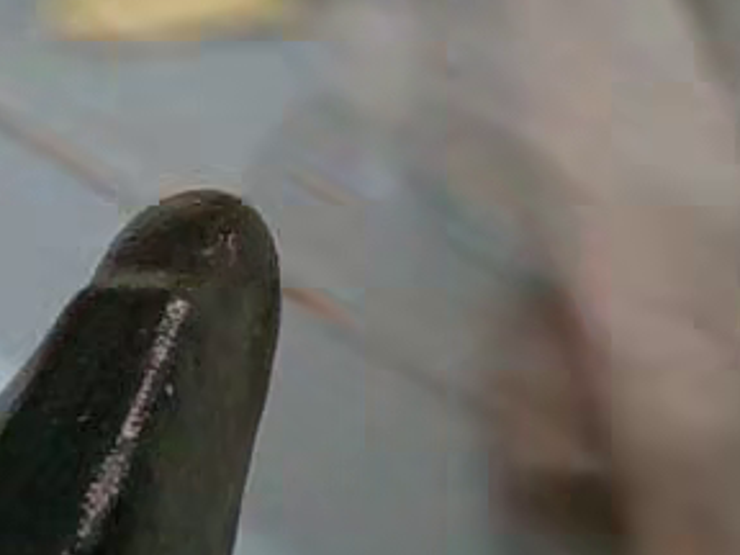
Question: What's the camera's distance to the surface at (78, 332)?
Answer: About 0.073 m

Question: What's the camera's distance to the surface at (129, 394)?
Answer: About 0.069 m

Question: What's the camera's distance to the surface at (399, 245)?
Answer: About 0.148 m

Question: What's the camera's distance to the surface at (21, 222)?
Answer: About 0.155 m

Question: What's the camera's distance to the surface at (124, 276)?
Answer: About 0.079 m

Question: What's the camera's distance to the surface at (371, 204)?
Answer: About 0.152 m

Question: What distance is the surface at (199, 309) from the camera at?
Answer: About 0.075 m

